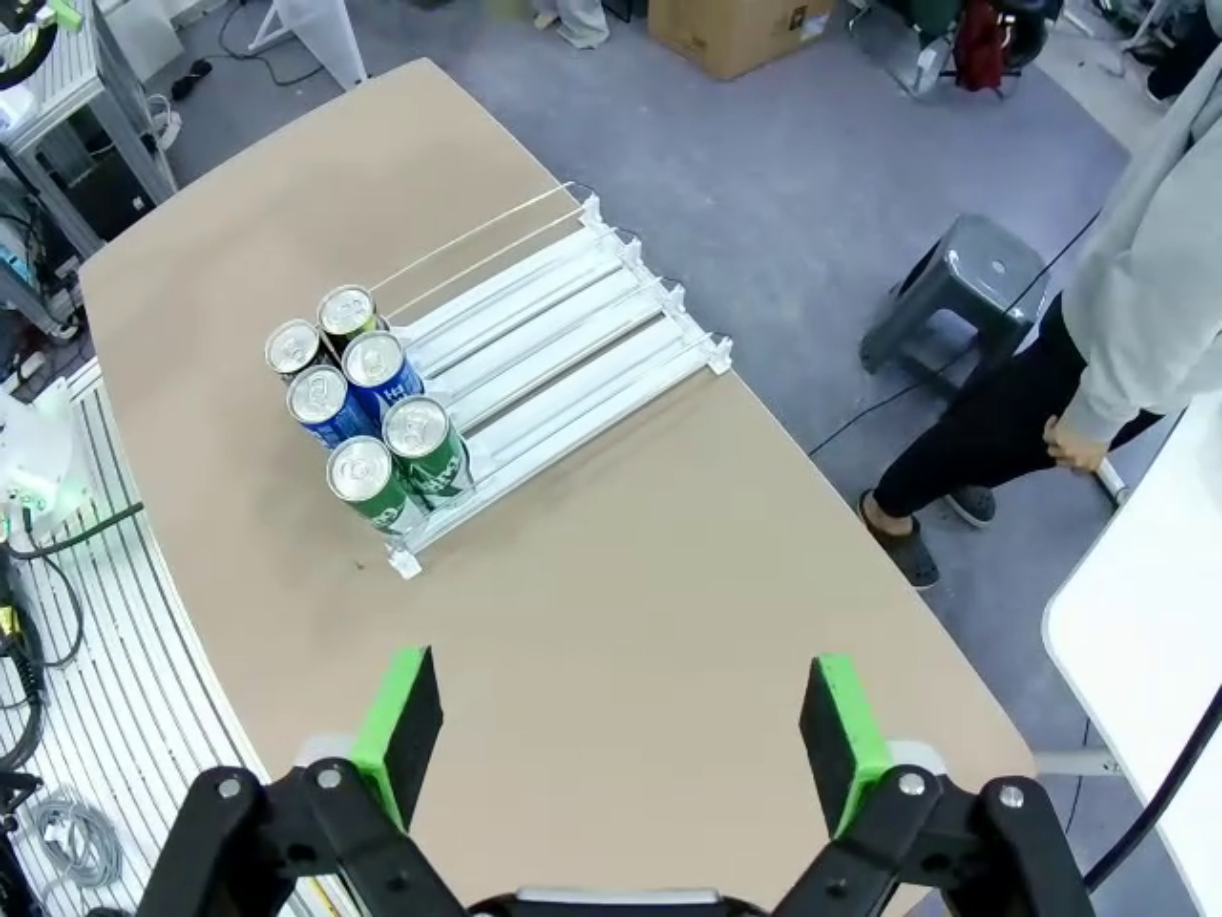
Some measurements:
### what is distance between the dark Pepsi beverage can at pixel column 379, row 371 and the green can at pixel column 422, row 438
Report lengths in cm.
I get 7.1 cm.

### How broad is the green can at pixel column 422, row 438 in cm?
Just about 4.8 cm.

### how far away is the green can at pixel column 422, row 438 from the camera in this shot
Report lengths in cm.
50.4 cm from the camera.

